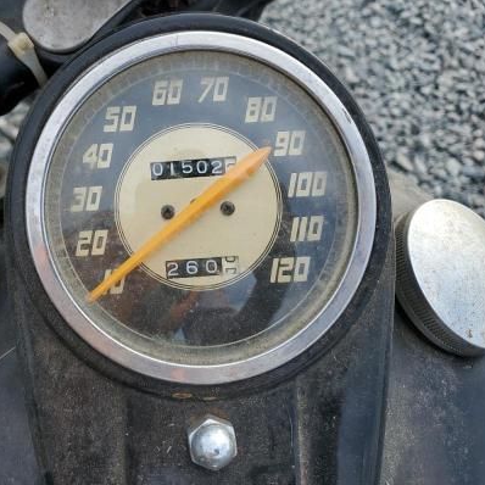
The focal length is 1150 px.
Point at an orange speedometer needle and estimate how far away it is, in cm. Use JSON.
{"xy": [185, 216], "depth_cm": 41.2}
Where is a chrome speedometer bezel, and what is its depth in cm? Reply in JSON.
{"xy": [39, 206], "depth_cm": 41.2}
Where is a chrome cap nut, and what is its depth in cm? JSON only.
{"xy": [212, 442], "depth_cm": 39.3}
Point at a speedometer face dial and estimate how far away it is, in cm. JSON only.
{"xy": [176, 172], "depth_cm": 41.9}
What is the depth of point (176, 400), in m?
0.406
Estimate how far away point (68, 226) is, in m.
0.416
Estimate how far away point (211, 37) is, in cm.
42.3
